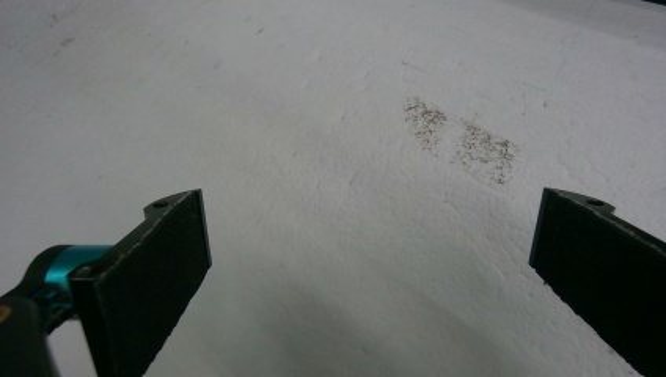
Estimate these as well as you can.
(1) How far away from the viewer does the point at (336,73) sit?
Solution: Looks like 170 millimetres.
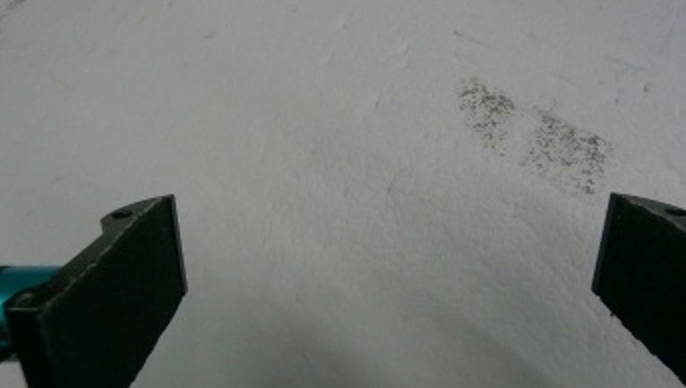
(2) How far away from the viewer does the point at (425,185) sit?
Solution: Looks like 136 millimetres.
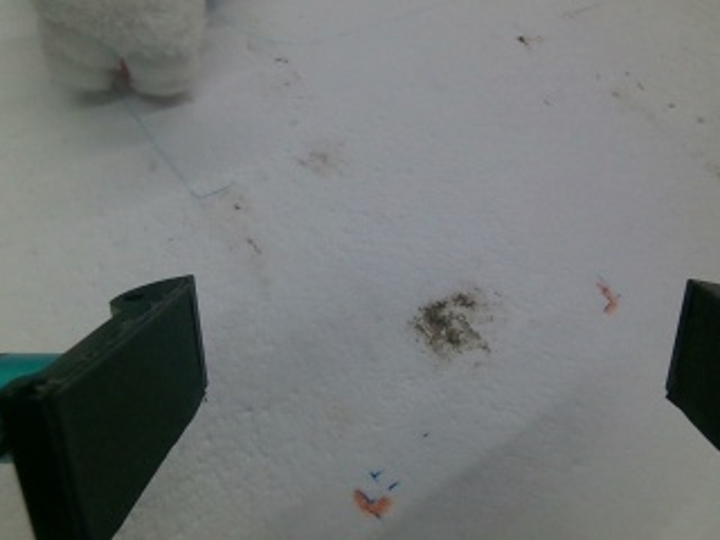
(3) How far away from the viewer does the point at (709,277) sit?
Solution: Looks like 165 millimetres.
